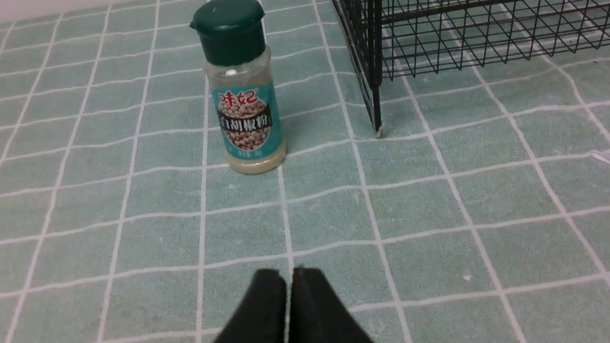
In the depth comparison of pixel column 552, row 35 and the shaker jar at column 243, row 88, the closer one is the shaker jar at column 243, row 88.
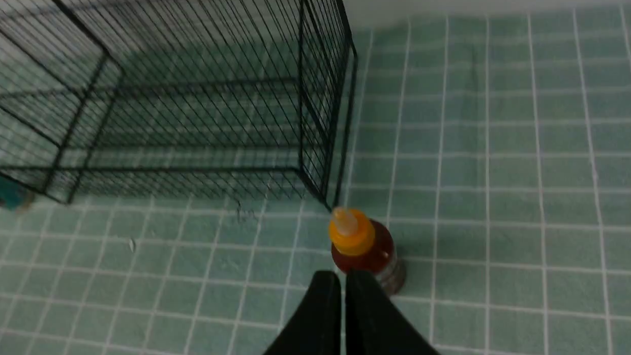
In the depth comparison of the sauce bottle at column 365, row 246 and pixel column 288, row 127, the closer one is the sauce bottle at column 365, row 246.
